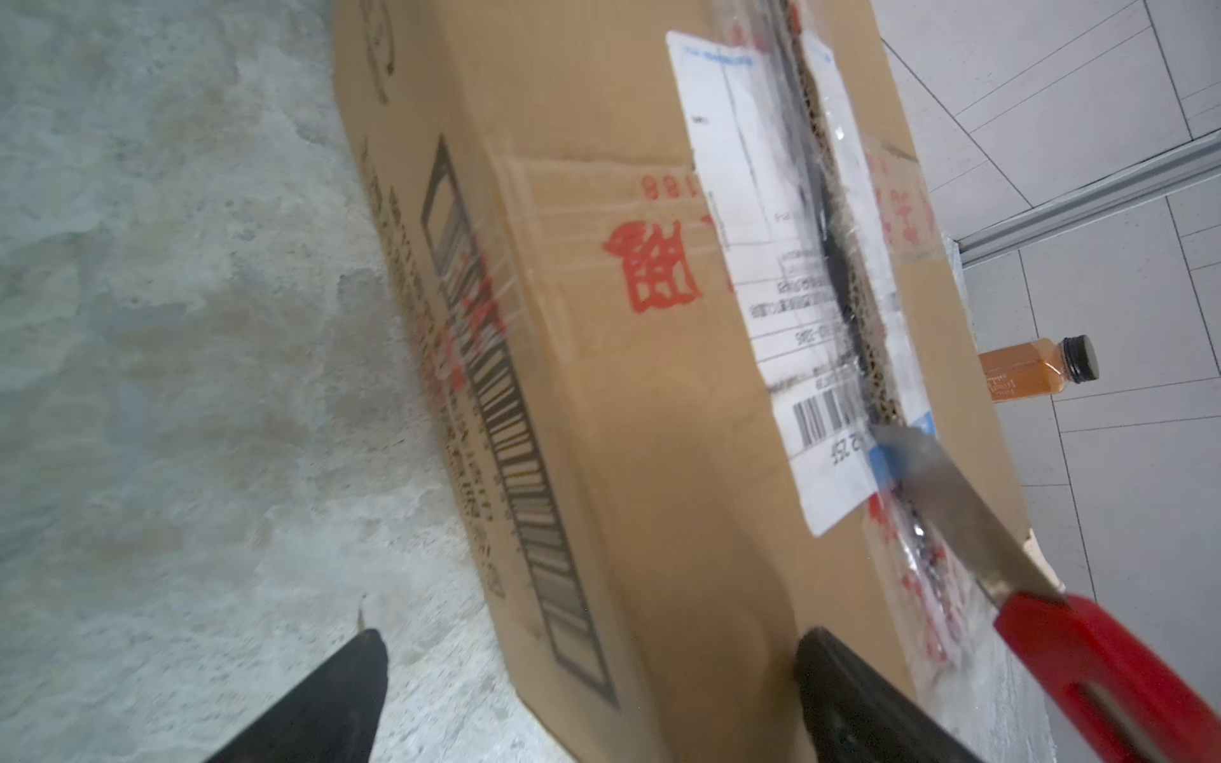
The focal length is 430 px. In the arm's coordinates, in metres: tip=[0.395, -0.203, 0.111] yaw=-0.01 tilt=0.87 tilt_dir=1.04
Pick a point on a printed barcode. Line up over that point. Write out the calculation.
Printed barcode: pixel (824, 411)
Where the gripper would land: (585, 654)
Error right in the image ≈ 0.056 m
Error up in the image ≈ 0.053 m
Image right, in the arm's axes = (cos(yaw), sin(yaw)) = (cos(-0.01), sin(-0.01)) = (1.000, -0.010)
Image up, in the arm's axes = (-sin(yaw), cos(yaw)) = (0.010, 1.000)
Move = error right × image right + error up × image up = 0.056 × (1.000, -0.010) + 0.053 × (0.010, 1.000) = (0.057, 0.052) m
New position = tip + move = (0.395, -0.203) + (0.057, 0.052) = (0.452, -0.151) m
Distance to move = √(0.057² + 0.052²) = 0.077 m
Lined up before moving (within 0.02 m)? 0.077 ≥ 0.02, so no
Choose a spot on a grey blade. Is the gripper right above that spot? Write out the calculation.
Grey blade: pixel (938, 491)
Where the gripper would land: (585, 654)
Error right in the image ≈ 0.098 m
Error up in the image ≈ 0.034 m
Image right, in the arm's axes = (cos(yaw), sin(yaw)) = (cos(-0.01), sin(-0.01)) = (1.000, -0.010)
Image up, in the arm's axes = (-sin(yaw), cos(yaw)) = (0.010, 1.000)
Move = error right × image right + error up × image up = 0.098 × (1.000, -0.010) + 0.034 × (0.010, 1.000) = (0.098, 0.033) m
New position = tip + move = (0.395, -0.203) + (0.098, 0.033) = (0.493, -0.170) m
Distance to move = √(0.098² + 0.033²) = 0.103 m
Lined up (within 0.02 m)? 0.103 ≥ 0.02, so no
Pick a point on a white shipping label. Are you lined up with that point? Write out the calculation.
White shipping label: pixel (748, 173)
Where the gripper would land: (585, 654)
Error right in the image ≈ 0.032 m
Error up in the image ≈ 0.109 m
Image right, in the arm's axes = (cos(yaw), sin(yaw)) = (cos(-0.01), sin(-0.01)) = (1.000, -0.010)
Image up, in the arm's axes = (-sin(yaw), cos(yaw)) = (0.010, 1.000)
Move = error right × image right + error up × image up = 0.032 × (1.000, -0.010) + 0.109 × (0.010, 1.000) = (0.033, 0.109) m
New position = tip + move = (0.395, -0.203) + (0.033, 0.109) = (0.428, -0.094) m
Distance to move = √(0.033² + 0.109²) = 0.114 m
Lined up (within 0.02 m)? 0.114 ≥ 0.02, so no
